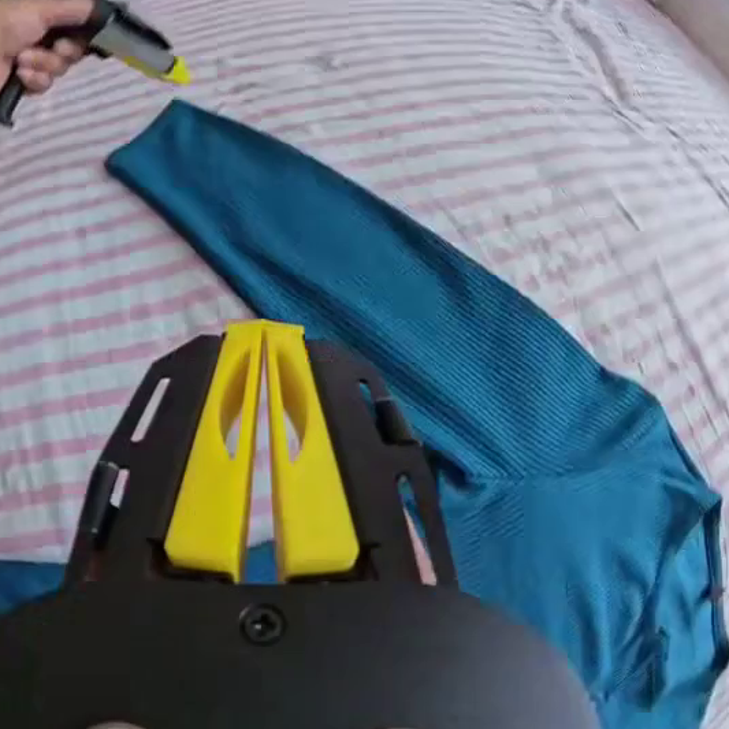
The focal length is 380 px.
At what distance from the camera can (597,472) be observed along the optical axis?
1.035 feet

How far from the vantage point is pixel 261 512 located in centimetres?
25.5

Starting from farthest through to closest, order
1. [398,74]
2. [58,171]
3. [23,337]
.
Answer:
[398,74] → [58,171] → [23,337]

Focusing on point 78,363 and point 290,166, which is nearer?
point 78,363

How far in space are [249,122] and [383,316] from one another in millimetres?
280

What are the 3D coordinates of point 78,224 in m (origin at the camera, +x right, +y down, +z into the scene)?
(-0.293, -0.145, 0.302)

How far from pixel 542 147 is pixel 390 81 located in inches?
8.49

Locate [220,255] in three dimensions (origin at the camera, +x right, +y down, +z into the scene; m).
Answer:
(-0.126, -0.098, 0.314)

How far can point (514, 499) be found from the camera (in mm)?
294

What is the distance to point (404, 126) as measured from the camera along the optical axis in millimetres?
399

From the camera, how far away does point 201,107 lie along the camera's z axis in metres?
0.372

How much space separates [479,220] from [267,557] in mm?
364

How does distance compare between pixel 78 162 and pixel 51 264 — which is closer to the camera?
pixel 51 264

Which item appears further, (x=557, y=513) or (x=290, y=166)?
(x=290, y=166)

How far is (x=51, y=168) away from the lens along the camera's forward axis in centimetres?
31.0

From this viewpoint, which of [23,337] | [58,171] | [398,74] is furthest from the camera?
[398,74]

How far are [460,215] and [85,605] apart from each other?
411 mm

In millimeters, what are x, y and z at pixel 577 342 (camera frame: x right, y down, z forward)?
(213, -17, 357)

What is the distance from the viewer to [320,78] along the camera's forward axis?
40.6cm

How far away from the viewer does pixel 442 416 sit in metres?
0.303

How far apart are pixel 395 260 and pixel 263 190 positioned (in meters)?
0.148

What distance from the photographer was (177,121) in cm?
35.2

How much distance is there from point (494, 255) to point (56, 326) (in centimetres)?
43.3
